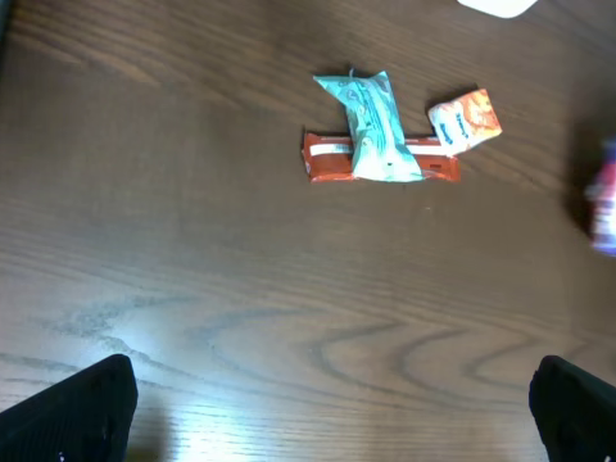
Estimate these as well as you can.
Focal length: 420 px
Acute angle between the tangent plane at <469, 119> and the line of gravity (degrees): 81
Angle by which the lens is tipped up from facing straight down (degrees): 16
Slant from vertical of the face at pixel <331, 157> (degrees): 78
